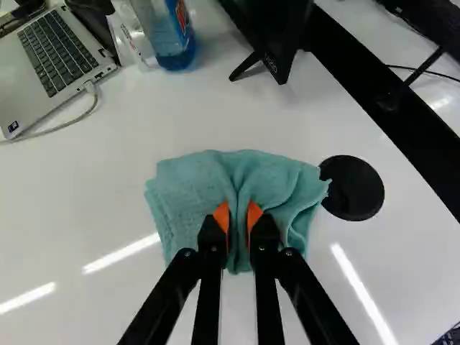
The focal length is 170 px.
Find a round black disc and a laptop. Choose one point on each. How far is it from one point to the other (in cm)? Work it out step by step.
Round black disc: pixel (352, 188), depth ~ 22.1 cm
Laptop: pixel (61, 54), depth ~ 31.2 cm
Offset in the image plane ~ 54.7 cm
Depth offset = 31.2 - 22.1 = 9.1 cm
Straight-line distance = sqrt(offset in the image plane**2 + depth offset**2) = sqrt(54.7**2 + 9.1**2) = 55.5 cm
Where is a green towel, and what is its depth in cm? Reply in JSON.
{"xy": [190, 188], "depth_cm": 20.4}
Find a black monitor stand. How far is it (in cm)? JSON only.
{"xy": [277, 44], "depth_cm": 19.9}
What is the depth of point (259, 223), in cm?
14.6
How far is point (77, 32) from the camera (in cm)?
33.2
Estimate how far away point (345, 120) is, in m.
0.254
